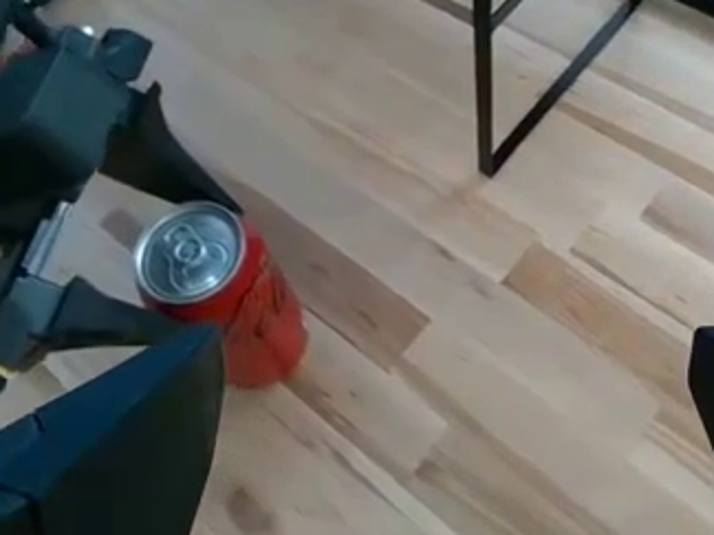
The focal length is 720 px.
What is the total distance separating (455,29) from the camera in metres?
0.54

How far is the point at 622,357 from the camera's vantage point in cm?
41.2

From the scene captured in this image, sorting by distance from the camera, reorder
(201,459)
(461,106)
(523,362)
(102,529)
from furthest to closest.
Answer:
(461,106)
(523,362)
(201,459)
(102,529)

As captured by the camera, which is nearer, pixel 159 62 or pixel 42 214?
pixel 42 214

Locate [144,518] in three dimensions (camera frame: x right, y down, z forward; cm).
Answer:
(-2.3, 2.8, 8.2)

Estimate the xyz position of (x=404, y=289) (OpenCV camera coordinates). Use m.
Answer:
(0.031, 0.014, 0.454)

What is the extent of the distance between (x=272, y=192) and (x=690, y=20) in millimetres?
337

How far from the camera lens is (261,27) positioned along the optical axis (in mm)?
577

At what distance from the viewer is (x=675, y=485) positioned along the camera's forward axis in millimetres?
377

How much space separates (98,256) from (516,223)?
0.28 m

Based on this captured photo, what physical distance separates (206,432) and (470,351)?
34.3 centimetres

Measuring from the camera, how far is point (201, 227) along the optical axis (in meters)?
0.36

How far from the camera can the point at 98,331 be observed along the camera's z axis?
0.32m

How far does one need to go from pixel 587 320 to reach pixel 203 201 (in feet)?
0.77

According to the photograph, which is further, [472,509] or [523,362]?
[523,362]

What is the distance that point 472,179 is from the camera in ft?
1.58

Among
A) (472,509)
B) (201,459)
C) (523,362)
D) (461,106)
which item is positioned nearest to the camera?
(201,459)

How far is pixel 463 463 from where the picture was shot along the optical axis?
0.40 metres

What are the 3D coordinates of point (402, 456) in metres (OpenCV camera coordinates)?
(0.026, 0.106, 0.408)

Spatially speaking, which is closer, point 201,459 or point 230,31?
point 201,459

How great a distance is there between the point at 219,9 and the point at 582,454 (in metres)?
0.45

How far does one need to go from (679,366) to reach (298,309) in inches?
8.85

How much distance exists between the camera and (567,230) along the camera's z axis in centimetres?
45.3
